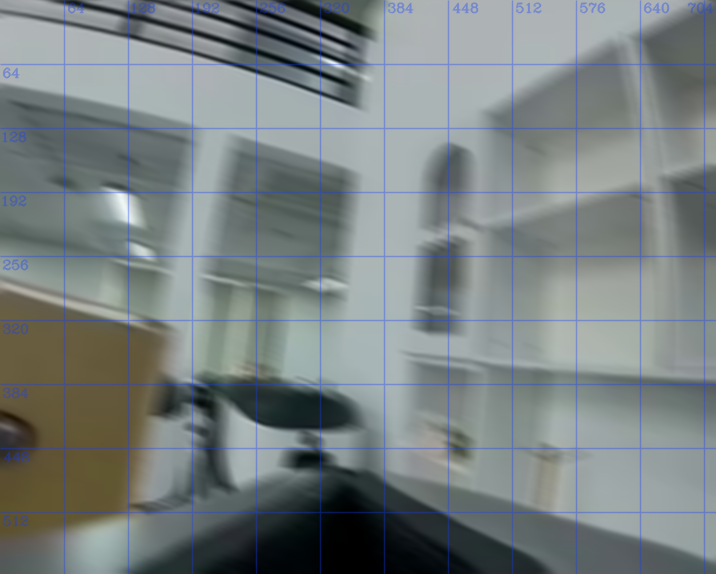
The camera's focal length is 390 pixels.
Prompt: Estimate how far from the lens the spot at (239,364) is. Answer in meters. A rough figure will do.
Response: 6.4 meters

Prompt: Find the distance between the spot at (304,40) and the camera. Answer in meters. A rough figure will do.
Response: 2.5 meters

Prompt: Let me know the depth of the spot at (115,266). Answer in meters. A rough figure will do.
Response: 5.2 meters

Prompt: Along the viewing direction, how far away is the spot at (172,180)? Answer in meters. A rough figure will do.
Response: 3.0 meters

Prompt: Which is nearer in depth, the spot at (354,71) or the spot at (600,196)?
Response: the spot at (600,196)

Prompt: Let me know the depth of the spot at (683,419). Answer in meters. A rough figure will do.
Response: 0.6 meters

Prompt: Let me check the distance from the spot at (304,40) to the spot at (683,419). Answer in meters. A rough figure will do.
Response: 2.9 meters

